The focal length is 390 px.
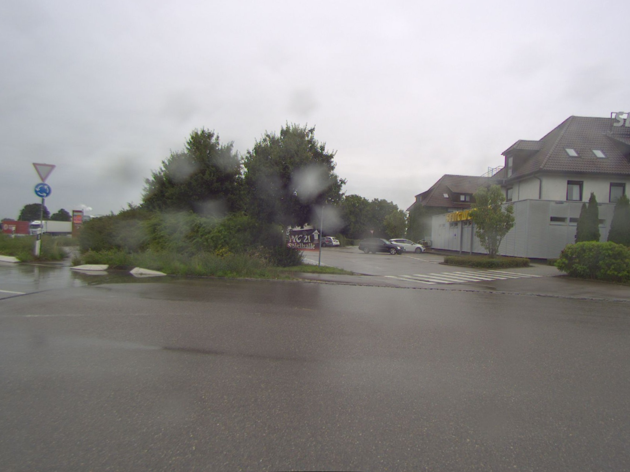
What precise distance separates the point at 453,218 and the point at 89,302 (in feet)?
114

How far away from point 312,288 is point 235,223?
17.0ft

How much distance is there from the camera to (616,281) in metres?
14.3

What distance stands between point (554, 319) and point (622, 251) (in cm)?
1064

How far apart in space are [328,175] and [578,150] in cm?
2440

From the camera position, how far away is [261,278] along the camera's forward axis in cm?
1305

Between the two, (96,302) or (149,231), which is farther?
(149,231)

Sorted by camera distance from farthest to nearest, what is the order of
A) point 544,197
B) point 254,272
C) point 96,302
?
point 544,197 > point 254,272 > point 96,302

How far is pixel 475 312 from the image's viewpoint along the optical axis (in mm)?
7406

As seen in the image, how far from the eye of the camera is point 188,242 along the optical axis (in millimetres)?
17901

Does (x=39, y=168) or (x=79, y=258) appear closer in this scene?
(x=79, y=258)

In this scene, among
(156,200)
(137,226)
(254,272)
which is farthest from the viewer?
(156,200)

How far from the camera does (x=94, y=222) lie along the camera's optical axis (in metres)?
20.7

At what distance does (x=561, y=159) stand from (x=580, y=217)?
975cm

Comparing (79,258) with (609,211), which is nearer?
(79,258)

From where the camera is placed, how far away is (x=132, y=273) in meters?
13.8

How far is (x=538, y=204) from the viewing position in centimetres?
2426

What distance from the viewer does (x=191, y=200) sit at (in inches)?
831

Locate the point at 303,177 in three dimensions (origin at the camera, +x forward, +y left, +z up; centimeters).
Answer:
(1608, 47, 230)

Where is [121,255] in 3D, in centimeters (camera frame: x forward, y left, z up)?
(1383, 687, -68)

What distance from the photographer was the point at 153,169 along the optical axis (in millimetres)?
29222

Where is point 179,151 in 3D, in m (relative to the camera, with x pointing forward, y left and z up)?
(21.11, 7.33, 4.38)

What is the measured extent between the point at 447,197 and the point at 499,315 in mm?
56912
